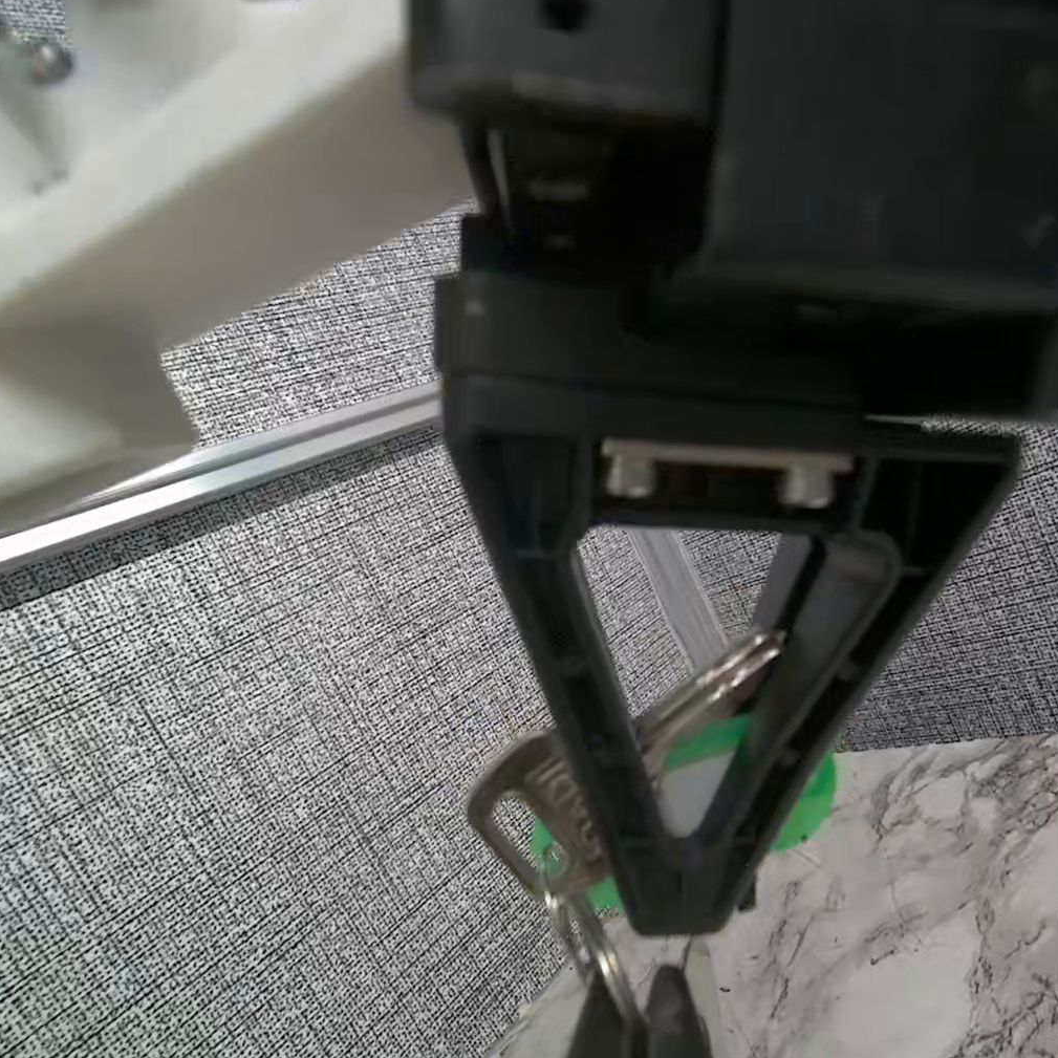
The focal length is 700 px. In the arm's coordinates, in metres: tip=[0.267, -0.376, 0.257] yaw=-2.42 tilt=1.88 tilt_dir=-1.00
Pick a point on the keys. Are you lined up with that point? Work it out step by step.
Keys: pixel (521, 800)
Going straight down, the gripper lands at: (625, 1012)
Gap right in the image ≈ -0.004 m
Gap up in the image ≈ 0.017 m
Image right, in the arm's axes = (cos(yaw), sin(yaw)) = (cos(-2.42), sin(-2.42)) = (-0.751, -0.661)
Image up, in the arm's axes = (-sin(yaw), cos(yaw)) = (0.661, -0.751)
Move = gap right × image right + gap up × image up = -0.004 × (-0.751, -0.661) + 0.017 × (0.661, -0.751) = (0.014, -0.010) m
Goal = tip + move = (0.267, -0.376) + (0.014, -0.010) = (0.281, -0.386) m
Distance to move = √(0.014² + (-0.010)²) = 0.017 m
Lined up (within 0.02 m)? 0.017 < 0.02, so yes
